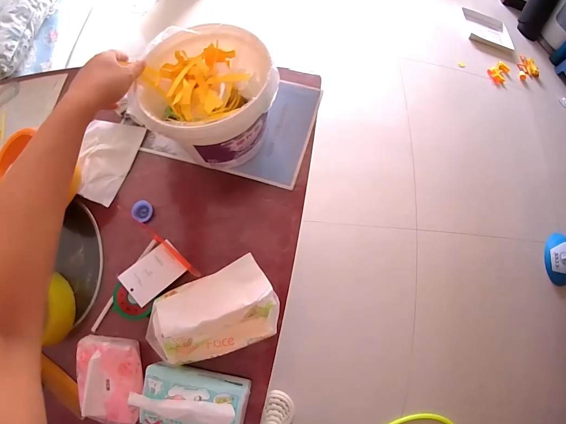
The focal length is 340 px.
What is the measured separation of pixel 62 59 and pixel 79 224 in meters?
1.309

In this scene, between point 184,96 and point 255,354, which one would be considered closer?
point 184,96

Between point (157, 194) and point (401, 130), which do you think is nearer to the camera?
point (157, 194)

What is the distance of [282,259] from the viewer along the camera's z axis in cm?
44.5

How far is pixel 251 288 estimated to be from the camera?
0.375 m

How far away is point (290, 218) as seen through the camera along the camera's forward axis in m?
0.460

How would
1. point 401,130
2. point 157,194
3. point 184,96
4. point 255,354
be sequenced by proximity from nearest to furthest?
point 184,96
point 255,354
point 157,194
point 401,130

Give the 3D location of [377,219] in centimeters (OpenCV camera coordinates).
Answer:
(34.1, 2.3, 118.2)

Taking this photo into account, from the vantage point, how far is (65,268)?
1.457 feet

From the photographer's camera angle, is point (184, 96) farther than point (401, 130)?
No

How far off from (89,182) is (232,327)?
0.323m

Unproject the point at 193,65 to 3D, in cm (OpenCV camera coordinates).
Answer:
(-10.4, -18.4, 37.8)

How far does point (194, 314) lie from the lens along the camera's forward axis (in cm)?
35.0

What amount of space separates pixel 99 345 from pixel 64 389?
0.476ft

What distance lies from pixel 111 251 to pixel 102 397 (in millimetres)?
217

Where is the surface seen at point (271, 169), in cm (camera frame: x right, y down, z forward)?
(-1.7, -6.1, 48.3)

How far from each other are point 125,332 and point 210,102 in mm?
334

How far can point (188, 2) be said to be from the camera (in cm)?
127.7

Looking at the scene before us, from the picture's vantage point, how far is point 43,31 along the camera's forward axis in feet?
3.371

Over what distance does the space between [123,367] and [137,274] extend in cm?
13.2

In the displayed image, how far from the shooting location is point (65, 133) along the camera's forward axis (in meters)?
0.225

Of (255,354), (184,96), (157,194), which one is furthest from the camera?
(157,194)

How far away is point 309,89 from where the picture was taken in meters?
0.500
